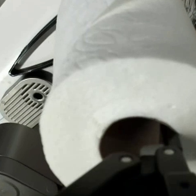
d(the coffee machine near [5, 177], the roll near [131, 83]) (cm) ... 48
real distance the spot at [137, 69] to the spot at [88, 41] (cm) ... 3
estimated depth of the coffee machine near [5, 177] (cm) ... 56
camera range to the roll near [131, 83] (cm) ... 14
